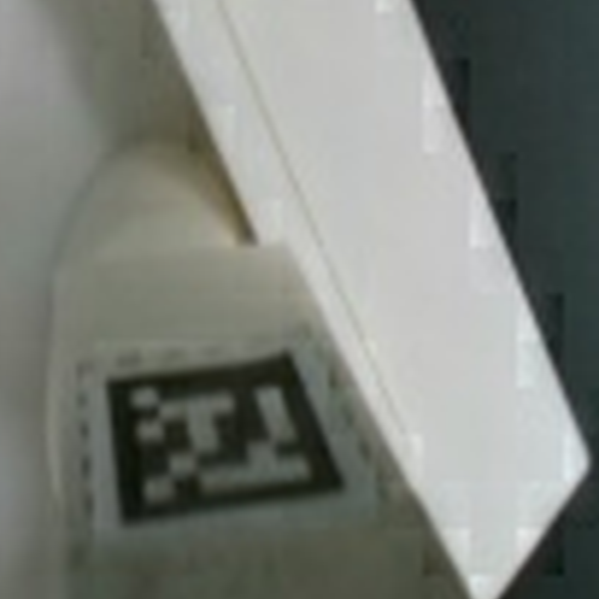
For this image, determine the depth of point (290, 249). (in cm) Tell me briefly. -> It's about 12.8 cm away.
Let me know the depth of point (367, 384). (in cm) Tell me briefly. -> Its depth is about 13.5 cm.
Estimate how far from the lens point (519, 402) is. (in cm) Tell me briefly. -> Depth: 14.1 cm.
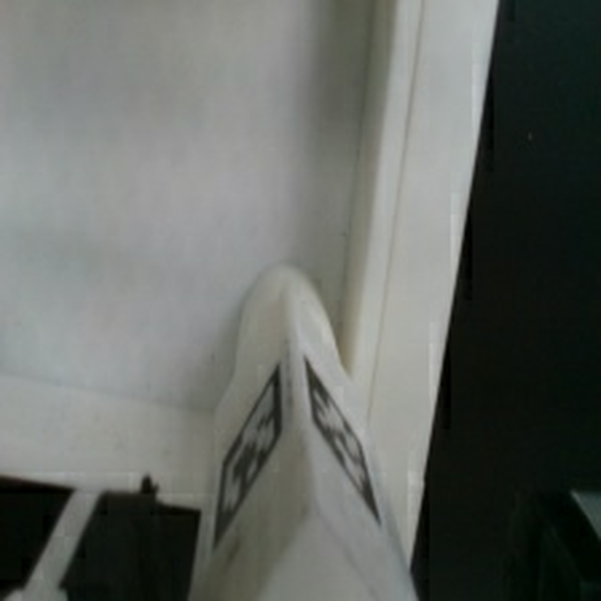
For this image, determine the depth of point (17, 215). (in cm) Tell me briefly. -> It's about 13.5 cm away.
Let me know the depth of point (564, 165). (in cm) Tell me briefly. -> Its depth is about 15.5 cm.
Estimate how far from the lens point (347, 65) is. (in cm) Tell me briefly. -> Depth: 13.7 cm.
